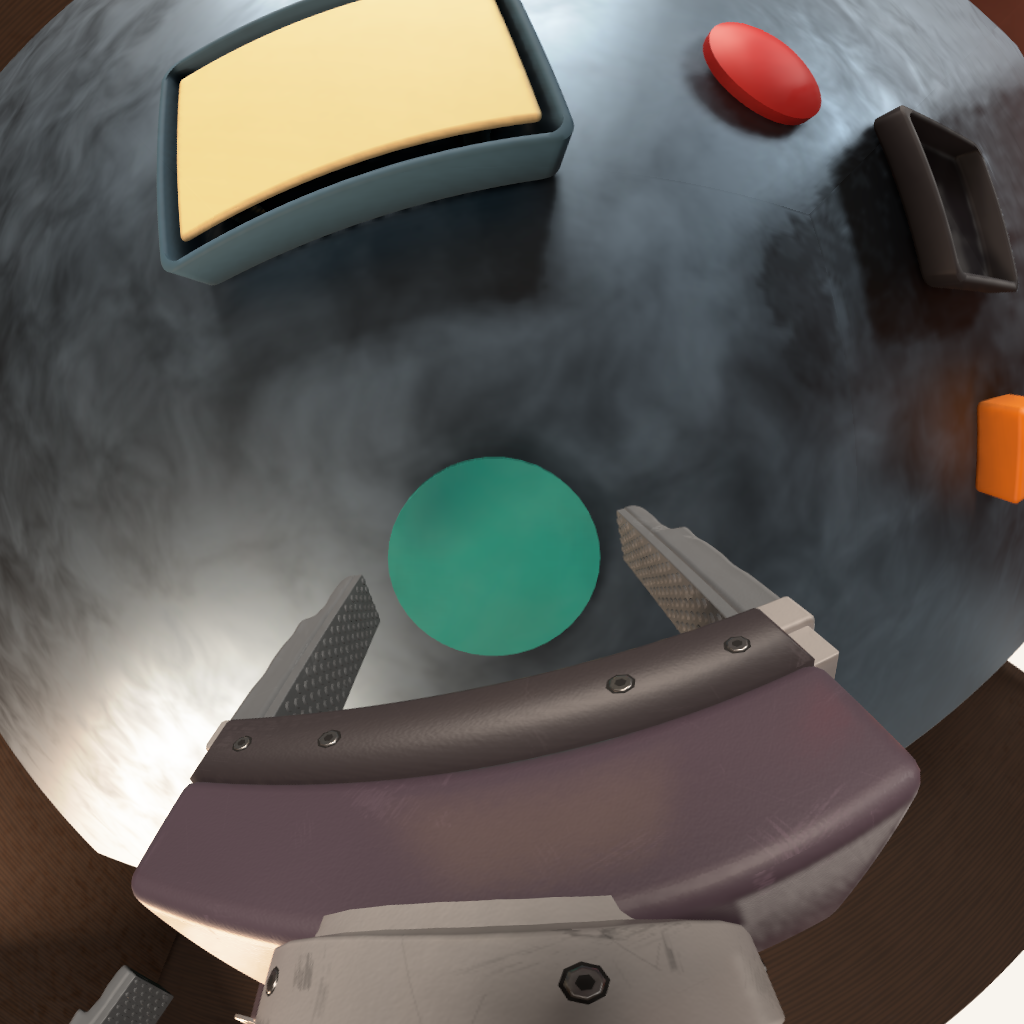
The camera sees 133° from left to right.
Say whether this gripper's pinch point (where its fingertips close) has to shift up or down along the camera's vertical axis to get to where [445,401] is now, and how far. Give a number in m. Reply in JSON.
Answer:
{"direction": "up", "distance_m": 0.072}

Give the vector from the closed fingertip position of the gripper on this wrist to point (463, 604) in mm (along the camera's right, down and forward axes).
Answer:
(-15, 20, 23)

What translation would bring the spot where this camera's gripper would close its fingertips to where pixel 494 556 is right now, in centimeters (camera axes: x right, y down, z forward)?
(0.0, -0.4, 1.8)

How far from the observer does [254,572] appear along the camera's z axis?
8.01 inches

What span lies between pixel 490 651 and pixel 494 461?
0.096 m

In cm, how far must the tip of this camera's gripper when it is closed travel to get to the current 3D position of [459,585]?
2.9

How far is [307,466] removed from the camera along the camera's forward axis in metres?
0.191

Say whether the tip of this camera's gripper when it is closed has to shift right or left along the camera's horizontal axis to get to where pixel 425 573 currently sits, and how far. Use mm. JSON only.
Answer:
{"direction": "left", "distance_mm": 33}

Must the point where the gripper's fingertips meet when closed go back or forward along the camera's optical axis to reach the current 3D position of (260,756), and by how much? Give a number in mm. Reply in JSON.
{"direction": "back", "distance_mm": 122}

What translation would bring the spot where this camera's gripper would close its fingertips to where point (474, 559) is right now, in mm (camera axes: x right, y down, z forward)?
(-9, -2, 17)

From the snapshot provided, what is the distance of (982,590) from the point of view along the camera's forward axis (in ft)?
0.825

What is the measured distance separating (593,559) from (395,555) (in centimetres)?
9.3

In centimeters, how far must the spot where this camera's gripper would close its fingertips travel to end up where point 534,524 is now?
2.9

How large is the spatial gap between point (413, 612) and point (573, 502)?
0.305 ft

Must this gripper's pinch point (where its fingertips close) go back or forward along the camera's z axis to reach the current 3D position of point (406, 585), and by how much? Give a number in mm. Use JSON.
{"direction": "forward", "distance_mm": 19}

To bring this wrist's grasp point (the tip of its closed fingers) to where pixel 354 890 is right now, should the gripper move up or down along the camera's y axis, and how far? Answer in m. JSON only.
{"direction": "down", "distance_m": 0.020}

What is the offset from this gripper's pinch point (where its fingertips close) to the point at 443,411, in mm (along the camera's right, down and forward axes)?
(-22, -68, 5)

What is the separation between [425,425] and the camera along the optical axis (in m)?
0.190

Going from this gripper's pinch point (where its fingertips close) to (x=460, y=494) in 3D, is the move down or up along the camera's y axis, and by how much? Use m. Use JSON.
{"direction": "up", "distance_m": 0.032}

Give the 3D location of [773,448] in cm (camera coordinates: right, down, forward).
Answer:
(13.7, -3.3, 20.1)
